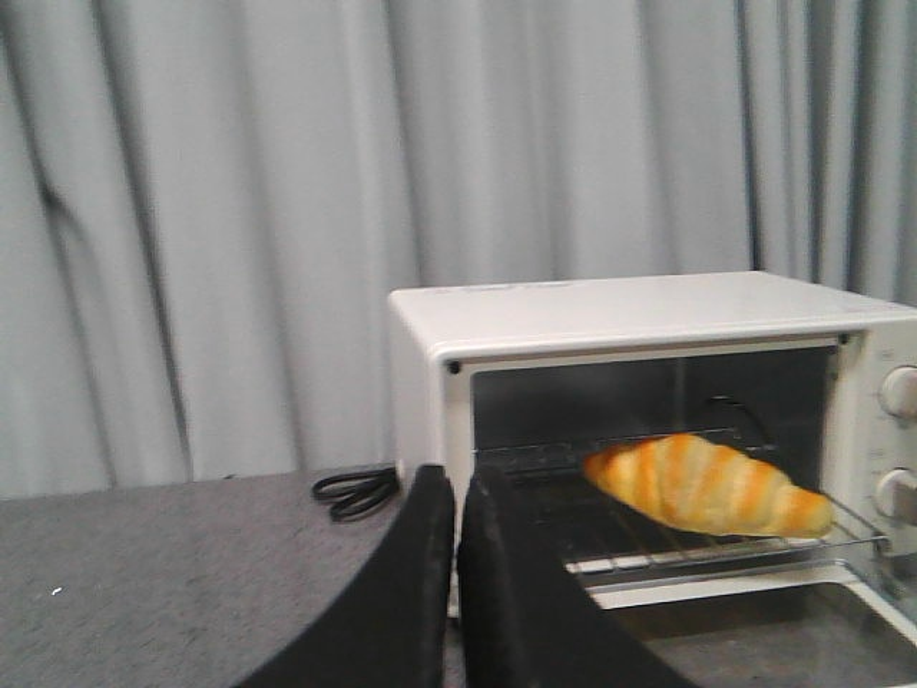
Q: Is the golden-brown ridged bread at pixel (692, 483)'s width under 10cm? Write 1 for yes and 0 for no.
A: 1
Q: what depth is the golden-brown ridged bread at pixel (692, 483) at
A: 44.4cm.
